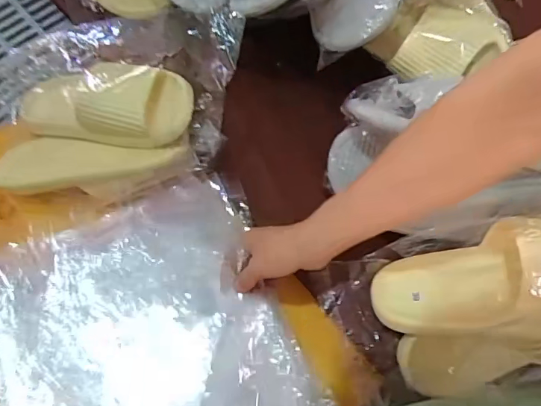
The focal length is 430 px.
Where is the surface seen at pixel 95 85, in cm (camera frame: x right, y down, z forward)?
(-19.3, -13.0, 47.1)

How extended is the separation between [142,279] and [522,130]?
40.9cm

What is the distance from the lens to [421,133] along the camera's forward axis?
28.8 centimetres

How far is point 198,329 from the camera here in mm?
483

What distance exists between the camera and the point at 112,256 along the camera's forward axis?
506 millimetres

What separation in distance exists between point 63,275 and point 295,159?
33.3 centimetres

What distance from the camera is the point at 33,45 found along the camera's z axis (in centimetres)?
68.3

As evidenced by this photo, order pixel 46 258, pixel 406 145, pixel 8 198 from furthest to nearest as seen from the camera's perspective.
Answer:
1. pixel 8 198
2. pixel 46 258
3. pixel 406 145

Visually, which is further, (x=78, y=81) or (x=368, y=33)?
(x=78, y=81)

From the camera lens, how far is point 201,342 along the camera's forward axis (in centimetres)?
47.8

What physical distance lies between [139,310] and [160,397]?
98 mm

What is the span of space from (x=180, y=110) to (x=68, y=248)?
21.6 centimetres

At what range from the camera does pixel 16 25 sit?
70.2 cm

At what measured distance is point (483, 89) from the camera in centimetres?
26.0

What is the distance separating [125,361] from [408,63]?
0.48m

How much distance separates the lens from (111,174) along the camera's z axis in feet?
1.67

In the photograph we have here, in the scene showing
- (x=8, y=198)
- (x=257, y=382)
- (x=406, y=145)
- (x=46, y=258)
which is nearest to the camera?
(x=406, y=145)

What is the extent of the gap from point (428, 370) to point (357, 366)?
0.08 meters

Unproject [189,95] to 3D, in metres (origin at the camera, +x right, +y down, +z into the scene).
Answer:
(-0.089, -0.119, 0.471)

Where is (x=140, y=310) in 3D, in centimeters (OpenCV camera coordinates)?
(-15.1, 12.4, 49.1)

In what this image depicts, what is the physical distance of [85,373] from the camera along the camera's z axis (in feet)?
1.51

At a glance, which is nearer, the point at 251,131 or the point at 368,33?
the point at 368,33
